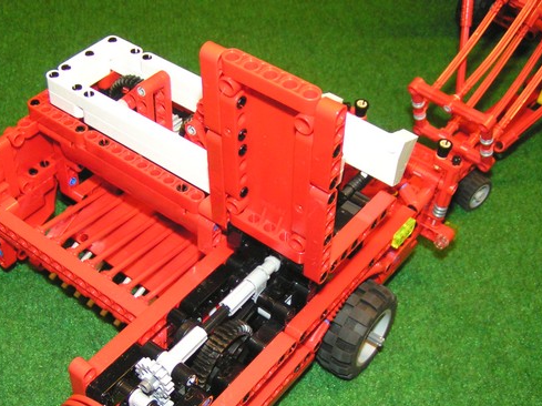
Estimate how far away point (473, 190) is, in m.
0.440
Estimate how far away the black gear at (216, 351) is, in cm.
32.8
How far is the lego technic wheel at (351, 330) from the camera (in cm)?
35.1
